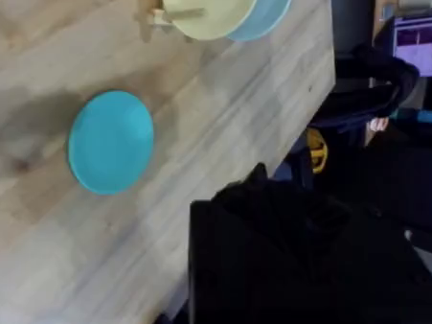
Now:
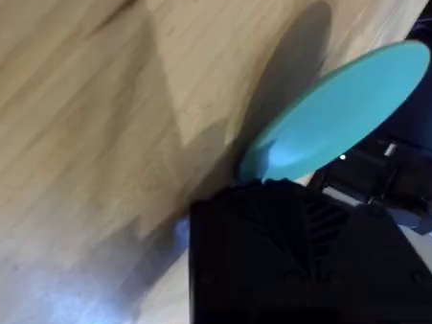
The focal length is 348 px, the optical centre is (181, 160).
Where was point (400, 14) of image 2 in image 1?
[266, 101]
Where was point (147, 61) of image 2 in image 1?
out of view
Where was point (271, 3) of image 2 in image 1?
[58, 87]
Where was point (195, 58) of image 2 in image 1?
[11, 104]
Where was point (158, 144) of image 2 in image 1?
out of view
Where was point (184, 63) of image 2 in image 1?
[5, 105]
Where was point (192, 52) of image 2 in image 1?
[8, 101]
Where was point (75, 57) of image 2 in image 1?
out of view
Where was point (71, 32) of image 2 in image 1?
out of view
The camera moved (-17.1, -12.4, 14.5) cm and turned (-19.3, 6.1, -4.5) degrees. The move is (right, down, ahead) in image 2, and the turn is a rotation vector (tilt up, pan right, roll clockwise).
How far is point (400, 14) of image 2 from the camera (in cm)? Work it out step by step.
In image 1: (266, 101)
Lens distortion: small
With the camera's turn undone = (266, 101) rotated by (19.3, -6.1, 4.5) degrees = (245, -23)
Shift in x = 245 - 400 = -155 px
Pixels from centre = 245 - 181 = 64 px
Depth = (focal length * move right - pixels from centre * move ahead) / shift = (348 * (-17.1) - 64 * 14.5) / (-155) = (-5950.8 - 928) / (-155) = -6878.8 / (-155) = 44.4 cm
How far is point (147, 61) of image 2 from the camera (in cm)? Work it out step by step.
In image 1: out of view, so can't triangulate
Estimated depth ≈ 8.7 cm
